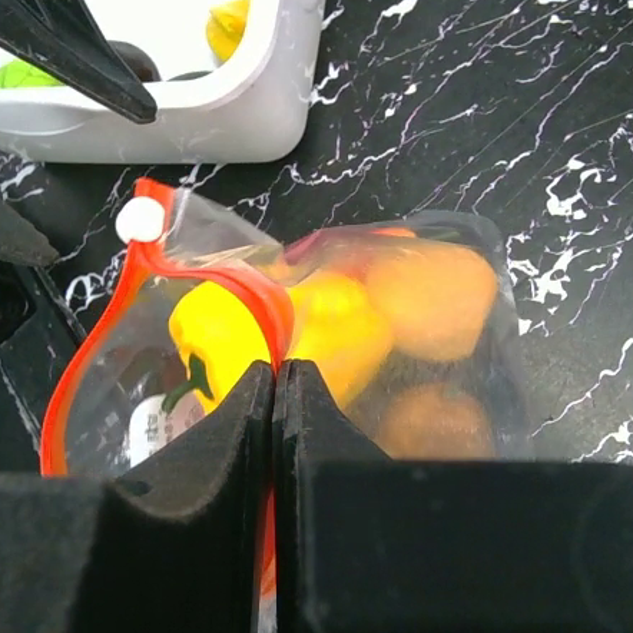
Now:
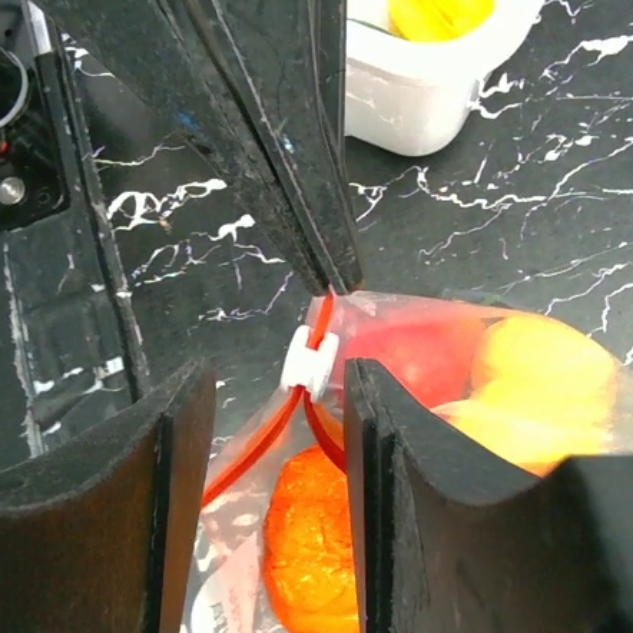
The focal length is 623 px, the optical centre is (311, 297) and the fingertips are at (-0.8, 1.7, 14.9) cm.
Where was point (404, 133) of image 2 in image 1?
[257, 145]
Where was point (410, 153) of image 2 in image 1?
[275, 158]
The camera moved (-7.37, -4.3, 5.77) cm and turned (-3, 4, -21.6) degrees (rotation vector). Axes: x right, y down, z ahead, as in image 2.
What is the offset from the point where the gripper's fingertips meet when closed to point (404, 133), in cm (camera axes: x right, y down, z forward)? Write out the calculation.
Same point in image 1: (257, 145)
Lens distortion: small
Without the rotation = (257, 145) rotated by (3, -4, 21.6) degrees = (280, 92)
Parallax in x = 280 - 404 = -124 px
Pixels from centre = 280 - 311 = -31 px
Depth = (focal length * move right - pixels from centre * move ahead) / parallax = (623 * (-7.37) - (-31) * 5.77) / (-124) = (-4591.51 - (-178.87)) / (-124) = -4412.64 / (-124) = 35.6 cm
Right of the camera = (x - centre x) * depth / focal length = (404 - 311) * 35.6 / 623 = 5.3 cm
Down from the camera = (y - centre y) * depth / focal length = (133 - 297) * 35.6 / 623 = -9.4 cm
From the fingertips = (right, down, depth) - fingertips = (5.3, -9.4, 35.6) - (-0.8, 1.7, 14.9) = (6.1, -11.1, 20.7) cm
Between the fingers? no
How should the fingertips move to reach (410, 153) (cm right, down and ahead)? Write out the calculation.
Same point in image 1: (275, 158)
Lens distortion: small
Without the rotation = (275, 158) rotated by (3, -4, 21.6) degrees = (292, 112)
Parallax in x = 292 - 410 = -118 px
Pixels from centre = 292 - 311 = -19 px
Depth = (focal length * move right - pixels from centre * move ahead) / parallax = (623 * (-7.37) - (-19) * 5.77) / (-118) = (-4591.51 - (-109.63)) / (-118) = -4481.88 / (-118) = 38.0 cm
Right of the camera = (x - centre x) * depth / focal length = (410 - 311) * 38.0 / 623 = 6.0 cm
Down from the camera = (y - centre y) * depth / focal length = (153 - 297) * 38.0 / 623 = -8.8 cm
From the fingertips = (right, down, depth) - fingertips = (6.0, -8.8, 38.0) - (-0.8, 1.7, 14.9) = (6.8, -10.5, 23.1) cm
Between the fingers? no
